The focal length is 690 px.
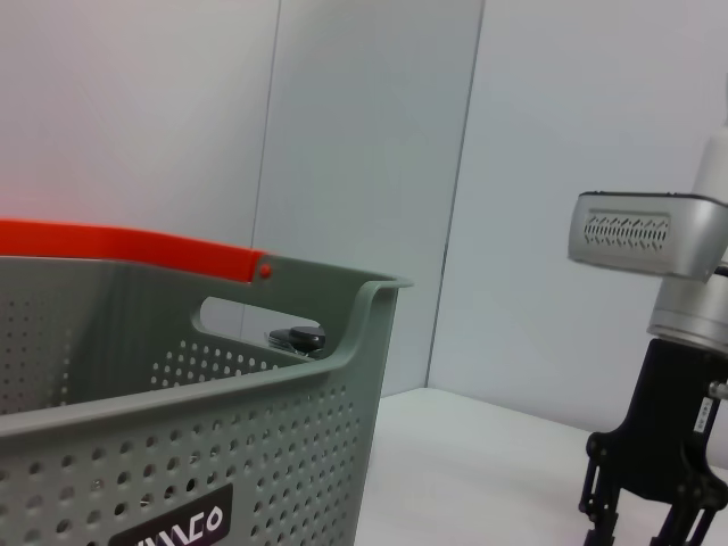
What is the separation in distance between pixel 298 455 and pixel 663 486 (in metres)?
0.253

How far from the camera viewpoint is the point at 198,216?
1.892ft

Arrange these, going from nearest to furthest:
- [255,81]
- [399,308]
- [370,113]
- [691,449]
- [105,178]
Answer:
1. [691,449]
2. [105,178]
3. [255,81]
4. [370,113]
5. [399,308]

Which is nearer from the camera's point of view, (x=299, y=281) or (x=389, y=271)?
(x=299, y=281)

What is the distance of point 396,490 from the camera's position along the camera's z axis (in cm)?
58.9

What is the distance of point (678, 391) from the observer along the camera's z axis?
0.435m

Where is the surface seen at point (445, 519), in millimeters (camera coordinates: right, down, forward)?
(69, 189, 544)

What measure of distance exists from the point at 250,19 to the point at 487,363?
54.5 cm

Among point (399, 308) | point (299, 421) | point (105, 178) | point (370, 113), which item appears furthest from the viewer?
point (399, 308)

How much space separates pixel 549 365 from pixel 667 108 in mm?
342

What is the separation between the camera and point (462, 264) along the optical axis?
0.946 meters

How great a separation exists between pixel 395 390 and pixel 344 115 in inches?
14.65

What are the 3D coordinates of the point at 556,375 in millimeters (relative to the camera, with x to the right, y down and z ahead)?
(256, 125, 891)

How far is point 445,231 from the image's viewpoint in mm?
945

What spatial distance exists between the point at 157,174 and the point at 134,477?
1.149 ft

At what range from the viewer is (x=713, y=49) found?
80.4 centimetres

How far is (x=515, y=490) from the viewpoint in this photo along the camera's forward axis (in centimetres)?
62.7

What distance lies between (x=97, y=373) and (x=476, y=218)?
0.582 metres

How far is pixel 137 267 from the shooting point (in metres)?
0.490

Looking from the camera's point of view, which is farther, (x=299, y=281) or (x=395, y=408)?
(x=395, y=408)

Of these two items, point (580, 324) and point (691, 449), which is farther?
point (580, 324)

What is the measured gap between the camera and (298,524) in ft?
1.045

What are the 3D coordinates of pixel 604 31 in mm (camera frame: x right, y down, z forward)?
(304, -304, 859)
